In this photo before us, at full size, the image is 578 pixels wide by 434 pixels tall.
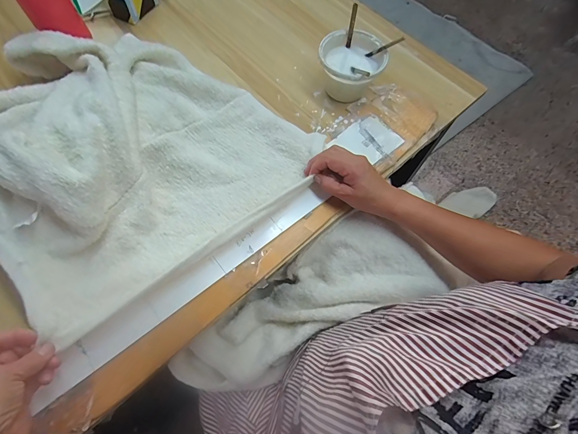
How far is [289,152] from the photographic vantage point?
1.652 ft

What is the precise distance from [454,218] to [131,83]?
0.518 m

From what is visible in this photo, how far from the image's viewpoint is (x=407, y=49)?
63.1 cm

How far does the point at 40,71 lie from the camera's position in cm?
55.0

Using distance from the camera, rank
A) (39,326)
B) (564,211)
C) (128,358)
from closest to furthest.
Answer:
(39,326) < (128,358) < (564,211)

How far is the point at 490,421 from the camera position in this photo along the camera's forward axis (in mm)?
185

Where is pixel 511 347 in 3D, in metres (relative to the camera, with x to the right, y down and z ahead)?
(0.153, 0.089, 0.218)

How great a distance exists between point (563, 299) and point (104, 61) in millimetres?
626

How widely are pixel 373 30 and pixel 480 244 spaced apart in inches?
19.51

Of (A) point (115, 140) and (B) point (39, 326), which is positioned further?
(A) point (115, 140)

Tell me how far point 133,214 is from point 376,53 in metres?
0.457

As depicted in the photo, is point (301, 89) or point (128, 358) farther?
point (301, 89)

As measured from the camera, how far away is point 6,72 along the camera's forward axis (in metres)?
0.562

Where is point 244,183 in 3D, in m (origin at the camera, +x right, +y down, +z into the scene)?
(-0.067, -0.051, 0.483)

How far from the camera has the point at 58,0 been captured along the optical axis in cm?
53.1

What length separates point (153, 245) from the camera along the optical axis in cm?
42.9

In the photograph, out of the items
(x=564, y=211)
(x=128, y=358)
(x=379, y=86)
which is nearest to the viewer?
(x=128, y=358)

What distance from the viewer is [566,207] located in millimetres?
1286

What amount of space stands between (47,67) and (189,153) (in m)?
0.320

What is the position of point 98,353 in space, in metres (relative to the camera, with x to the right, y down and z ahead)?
(-0.228, 0.162, 0.379)

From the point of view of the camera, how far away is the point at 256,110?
539mm

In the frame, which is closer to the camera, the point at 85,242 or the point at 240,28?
the point at 85,242

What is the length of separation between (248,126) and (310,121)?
10.8cm
